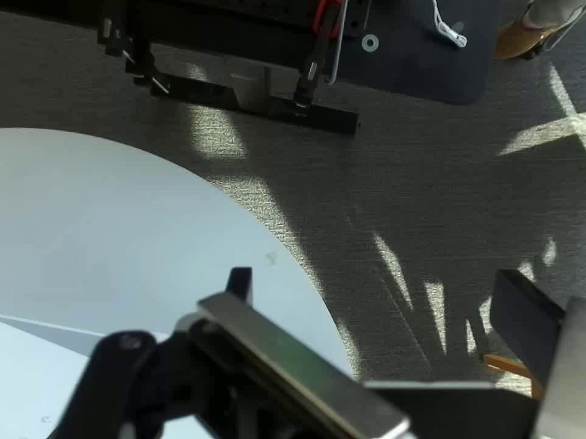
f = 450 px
In the real scene, the white round table at (80,213) and the spot at pixel (399,378) are separated by 3.8 feet, point to point.
Looking at the spot at pixel (36,117) and the white round table at (80,213), the one further back is the spot at pixel (36,117).
In terms of distance to the camera, between the spot at pixel (198,46) and the spot at pixel (527,120) the larger belongs to the spot at pixel (527,120).
Comparing the spot at pixel (80,306) and the spot at pixel (399,378), the smaller distance from the camera belongs to the spot at pixel (80,306).
Taking depth into account, the spot at pixel (36,117) and the spot at pixel (369,258) are 3.6 feet apart.
Judging by eye, the spot at pixel (369,258) is 4.6 feet from the camera.
The spot at pixel (563,39) has a depth from the camera of 4.6 feet.
